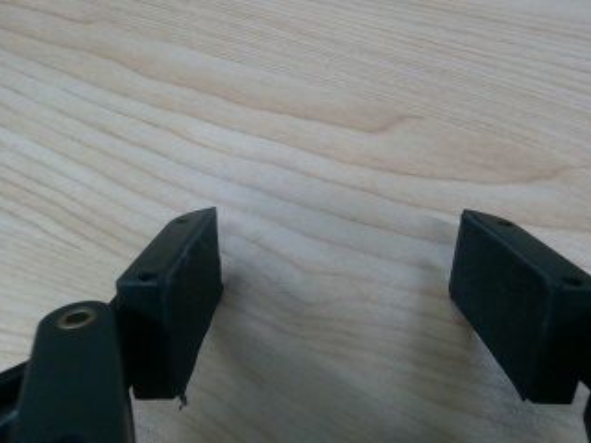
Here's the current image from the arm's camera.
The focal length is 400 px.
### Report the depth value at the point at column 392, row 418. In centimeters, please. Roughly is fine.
9 centimeters from the camera.

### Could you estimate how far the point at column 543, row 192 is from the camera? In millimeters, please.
It's about 123 millimeters away.

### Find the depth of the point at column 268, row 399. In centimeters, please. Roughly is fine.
That's 10 centimeters.

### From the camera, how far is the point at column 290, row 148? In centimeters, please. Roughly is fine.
That's 13 centimeters.

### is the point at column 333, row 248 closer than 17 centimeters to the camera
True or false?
True.

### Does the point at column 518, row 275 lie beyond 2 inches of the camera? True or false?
True.

